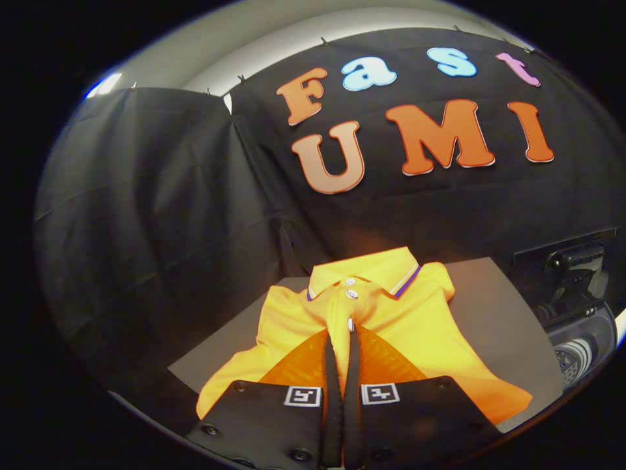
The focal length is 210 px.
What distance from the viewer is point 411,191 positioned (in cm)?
72.0

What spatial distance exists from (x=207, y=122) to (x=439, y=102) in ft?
3.348

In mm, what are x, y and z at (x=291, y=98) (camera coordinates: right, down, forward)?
(-134, -756, 804)

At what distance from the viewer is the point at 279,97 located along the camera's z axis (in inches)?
32.71

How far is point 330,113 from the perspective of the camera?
757 mm

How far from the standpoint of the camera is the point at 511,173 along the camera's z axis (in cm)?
48.8

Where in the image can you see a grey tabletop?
(496,307)

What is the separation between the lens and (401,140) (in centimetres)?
67.0

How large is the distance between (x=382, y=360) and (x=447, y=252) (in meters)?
0.804

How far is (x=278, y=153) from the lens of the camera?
935mm

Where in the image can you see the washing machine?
(584, 346)

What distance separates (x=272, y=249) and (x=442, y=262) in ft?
2.469

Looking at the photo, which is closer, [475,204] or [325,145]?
[475,204]

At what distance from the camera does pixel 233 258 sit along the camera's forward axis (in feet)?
2.653

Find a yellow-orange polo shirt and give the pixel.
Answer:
(402, 326)

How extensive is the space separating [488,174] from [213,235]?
1.090 metres

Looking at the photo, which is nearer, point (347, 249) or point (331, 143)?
point (331, 143)

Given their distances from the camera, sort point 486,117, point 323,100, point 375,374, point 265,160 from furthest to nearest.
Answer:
point 265,160 → point 323,100 → point 486,117 → point 375,374

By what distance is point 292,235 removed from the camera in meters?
1.006

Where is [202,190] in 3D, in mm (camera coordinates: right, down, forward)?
(-453, -201, 747)
